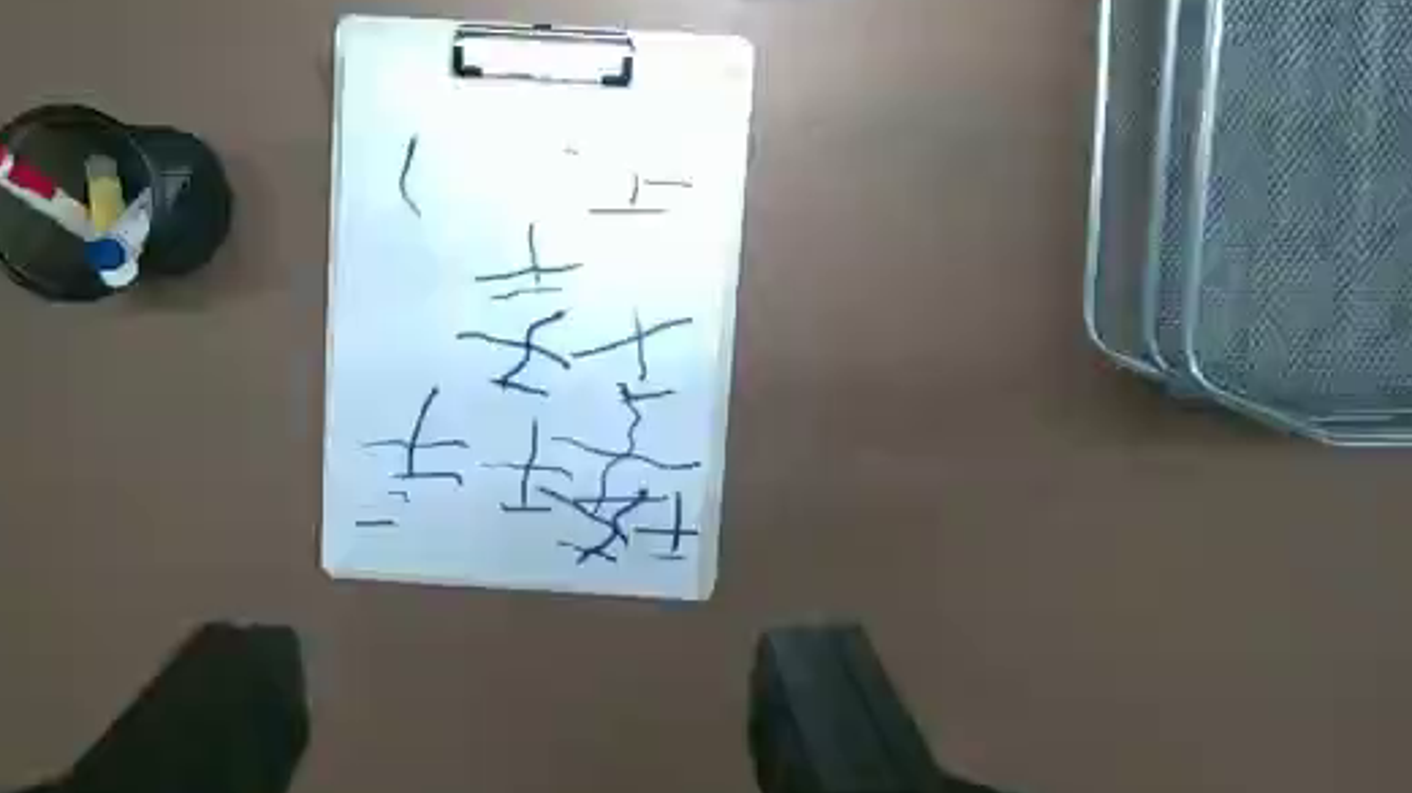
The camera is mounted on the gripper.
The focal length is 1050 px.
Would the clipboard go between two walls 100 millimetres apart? No.
